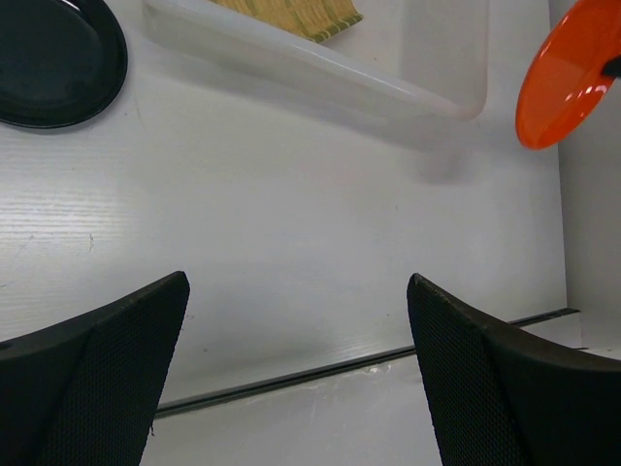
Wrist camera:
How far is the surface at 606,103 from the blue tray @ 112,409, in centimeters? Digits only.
Not in view
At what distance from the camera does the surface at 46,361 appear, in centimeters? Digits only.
7.0
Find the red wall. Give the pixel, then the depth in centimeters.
Not visible
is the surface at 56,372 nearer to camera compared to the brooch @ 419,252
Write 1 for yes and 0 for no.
Brooch not found
